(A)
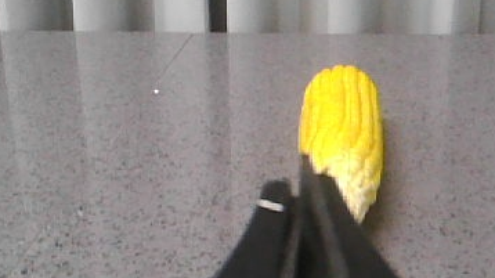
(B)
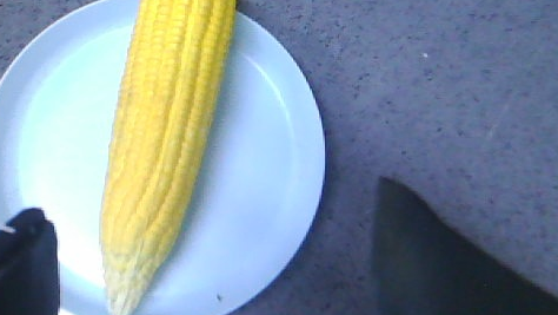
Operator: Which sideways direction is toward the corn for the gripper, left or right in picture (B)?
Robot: Left.
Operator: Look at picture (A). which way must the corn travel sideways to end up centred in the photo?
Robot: Left.
